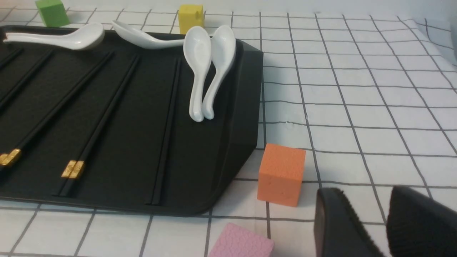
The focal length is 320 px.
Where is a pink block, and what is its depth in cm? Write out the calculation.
Position in the image: (243, 243)
Endpoints: (217, 240), (272, 240)
Size in pixels = 272 - 217 = 55 px
True size ≈ 3.9 cm
Depth = focal length * true size / size in pixels = 320 * 3.9 / 55 = 22.7 cm
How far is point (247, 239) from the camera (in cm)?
23.2
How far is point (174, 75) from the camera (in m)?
0.452
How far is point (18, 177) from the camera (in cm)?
31.6
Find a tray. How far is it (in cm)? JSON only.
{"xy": [243, 107], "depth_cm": 35.6}
